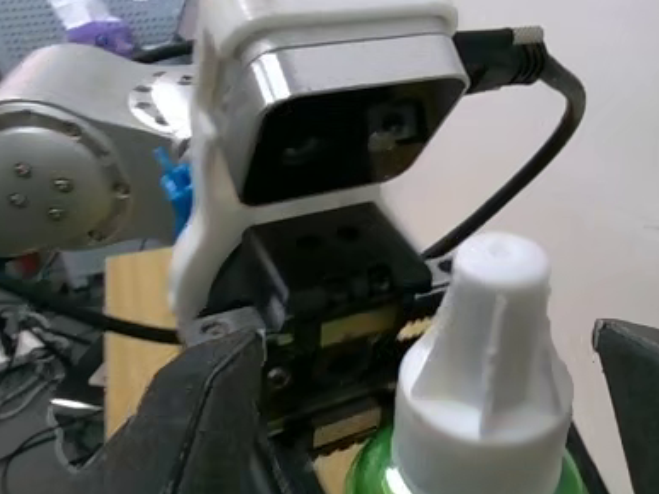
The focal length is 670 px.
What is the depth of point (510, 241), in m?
0.096
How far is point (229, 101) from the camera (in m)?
0.124
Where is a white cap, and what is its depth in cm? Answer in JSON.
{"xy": [484, 399], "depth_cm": 9.9}
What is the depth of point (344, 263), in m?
0.148
